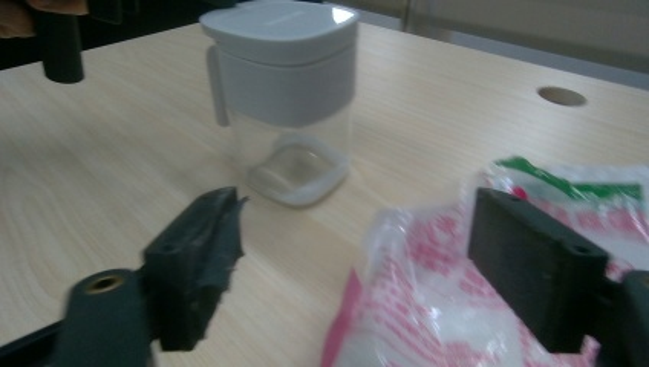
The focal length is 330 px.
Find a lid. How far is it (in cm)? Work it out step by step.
Location: (271, 32)
Edge pixels: (203, 29), (353, 36)
Span in the image = √((353 - 203)² + (36 - 29)²) = 150 px
Real span ≈ 8.5 cm
Distance = focal length · real span / span in the image = 330 · 8.5 / 150 = 18.7 cm
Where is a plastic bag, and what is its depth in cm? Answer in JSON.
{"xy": [424, 315], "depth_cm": 13.8}
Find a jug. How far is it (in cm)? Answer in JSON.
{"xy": [282, 51], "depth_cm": 16.7}
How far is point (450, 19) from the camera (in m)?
1.622
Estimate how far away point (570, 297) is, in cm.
6.5
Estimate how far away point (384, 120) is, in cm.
33.2
